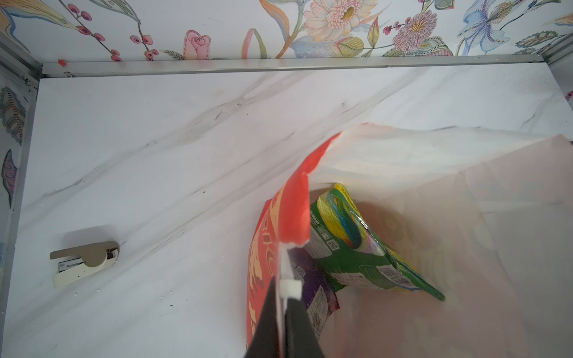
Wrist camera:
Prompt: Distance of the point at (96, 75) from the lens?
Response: About 33.5 cm from the camera.

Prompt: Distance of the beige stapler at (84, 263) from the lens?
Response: About 24.3 cm from the camera.

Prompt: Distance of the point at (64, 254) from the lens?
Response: About 24.1 cm from the camera.

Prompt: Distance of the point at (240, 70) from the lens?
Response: About 37.9 cm from the camera.

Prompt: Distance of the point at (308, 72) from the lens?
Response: About 39.5 cm from the camera.

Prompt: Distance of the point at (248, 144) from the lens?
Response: About 33.8 cm from the camera.

